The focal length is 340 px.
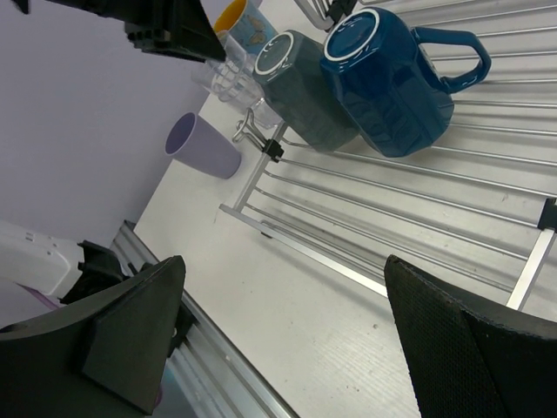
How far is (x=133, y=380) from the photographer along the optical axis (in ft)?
0.326

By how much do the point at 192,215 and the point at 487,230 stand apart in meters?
0.461

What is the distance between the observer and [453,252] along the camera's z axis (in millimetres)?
300

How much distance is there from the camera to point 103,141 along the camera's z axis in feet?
2.285

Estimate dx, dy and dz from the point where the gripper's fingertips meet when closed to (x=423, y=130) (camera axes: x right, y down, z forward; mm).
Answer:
(117, -89, 137)

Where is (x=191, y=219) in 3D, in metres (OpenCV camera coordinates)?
(-0.165, 0.008, 0.603)

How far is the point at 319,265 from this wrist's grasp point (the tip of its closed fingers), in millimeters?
245

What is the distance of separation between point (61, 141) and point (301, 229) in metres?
0.530

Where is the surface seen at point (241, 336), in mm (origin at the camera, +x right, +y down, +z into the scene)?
(-54, 150, 421)

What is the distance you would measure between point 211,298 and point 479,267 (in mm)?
345

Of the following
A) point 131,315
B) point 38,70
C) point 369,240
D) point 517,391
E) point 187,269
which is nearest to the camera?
point 517,391

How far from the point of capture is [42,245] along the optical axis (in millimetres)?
411

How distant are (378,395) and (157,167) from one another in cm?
67.0

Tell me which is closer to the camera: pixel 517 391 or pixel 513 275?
pixel 517 391

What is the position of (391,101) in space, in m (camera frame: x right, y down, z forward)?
(0.081, -0.086, 0.261)

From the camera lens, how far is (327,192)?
421 millimetres

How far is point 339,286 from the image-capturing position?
36.1cm

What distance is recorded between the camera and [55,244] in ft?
1.409

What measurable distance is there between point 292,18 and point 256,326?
1.842 feet

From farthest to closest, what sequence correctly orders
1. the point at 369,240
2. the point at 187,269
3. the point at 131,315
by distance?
the point at 187,269 > the point at 369,240 > the point at 131,315

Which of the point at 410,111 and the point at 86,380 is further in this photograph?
the point at 410,111

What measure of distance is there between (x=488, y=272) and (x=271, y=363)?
23.8 centimetres

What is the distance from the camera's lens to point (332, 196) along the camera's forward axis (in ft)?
1.345

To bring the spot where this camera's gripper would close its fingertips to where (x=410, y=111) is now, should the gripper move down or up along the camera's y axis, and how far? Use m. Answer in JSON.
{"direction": "up", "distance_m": 0.100}

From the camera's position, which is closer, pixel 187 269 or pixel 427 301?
pixel 427 301

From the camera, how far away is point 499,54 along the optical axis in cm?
34.4

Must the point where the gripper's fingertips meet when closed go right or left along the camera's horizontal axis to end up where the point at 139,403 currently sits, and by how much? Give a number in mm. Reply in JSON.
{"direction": "left", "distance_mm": 43}
